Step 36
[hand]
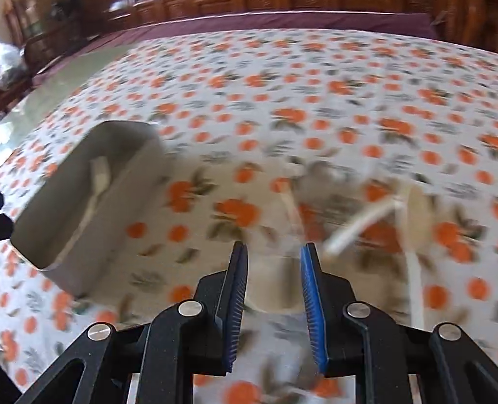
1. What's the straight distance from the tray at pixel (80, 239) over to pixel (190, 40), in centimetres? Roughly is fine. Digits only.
63
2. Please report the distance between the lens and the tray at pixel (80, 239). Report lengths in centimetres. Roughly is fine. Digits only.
24
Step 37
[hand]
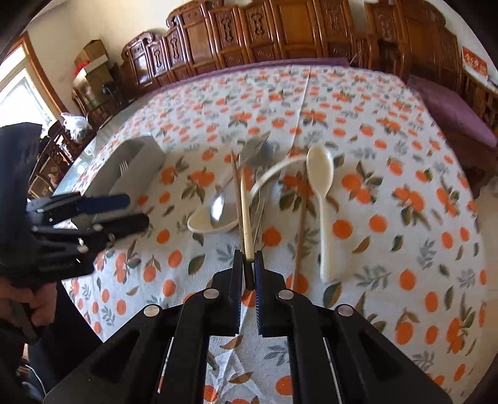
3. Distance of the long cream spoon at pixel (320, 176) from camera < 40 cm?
Yes
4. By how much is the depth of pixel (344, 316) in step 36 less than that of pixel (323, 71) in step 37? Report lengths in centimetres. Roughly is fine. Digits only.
34
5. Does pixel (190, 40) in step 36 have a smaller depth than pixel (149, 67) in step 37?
Yes
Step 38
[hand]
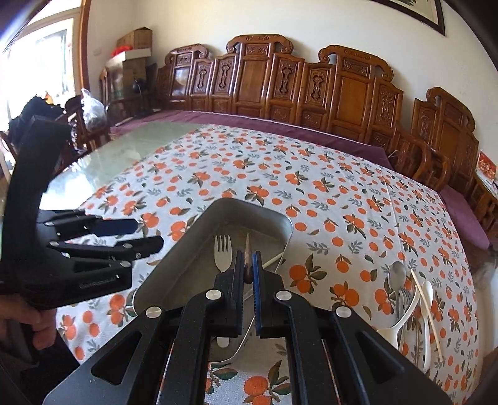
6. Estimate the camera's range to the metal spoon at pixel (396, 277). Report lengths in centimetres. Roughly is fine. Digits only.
23
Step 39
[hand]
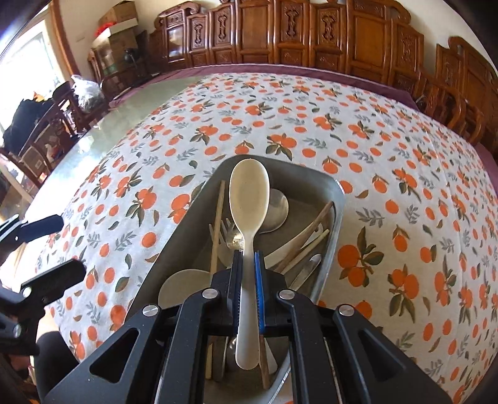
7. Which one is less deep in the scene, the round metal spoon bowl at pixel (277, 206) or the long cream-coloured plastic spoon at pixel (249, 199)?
long cream-coloured plastic spoon
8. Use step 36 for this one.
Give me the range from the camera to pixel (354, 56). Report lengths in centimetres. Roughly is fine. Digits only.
47
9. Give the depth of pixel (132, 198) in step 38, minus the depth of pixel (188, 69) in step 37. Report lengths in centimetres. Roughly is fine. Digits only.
-80
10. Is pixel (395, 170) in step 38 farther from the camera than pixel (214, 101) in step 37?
Yes
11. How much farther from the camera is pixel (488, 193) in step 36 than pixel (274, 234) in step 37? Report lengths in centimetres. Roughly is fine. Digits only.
5
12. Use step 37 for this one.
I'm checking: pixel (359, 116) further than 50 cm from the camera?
No
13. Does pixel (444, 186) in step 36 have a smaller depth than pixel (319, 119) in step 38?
Yes
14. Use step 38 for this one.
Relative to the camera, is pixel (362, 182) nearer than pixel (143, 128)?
Yes
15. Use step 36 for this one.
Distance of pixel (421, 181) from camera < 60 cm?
Yes
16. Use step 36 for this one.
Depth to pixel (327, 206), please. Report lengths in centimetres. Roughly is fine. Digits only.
27
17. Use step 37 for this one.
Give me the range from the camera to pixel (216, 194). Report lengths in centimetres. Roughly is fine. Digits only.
24
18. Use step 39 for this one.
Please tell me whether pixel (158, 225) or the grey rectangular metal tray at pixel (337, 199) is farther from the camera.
pixel (158, 225)
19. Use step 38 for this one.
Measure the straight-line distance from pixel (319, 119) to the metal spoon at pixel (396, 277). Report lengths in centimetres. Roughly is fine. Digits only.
114
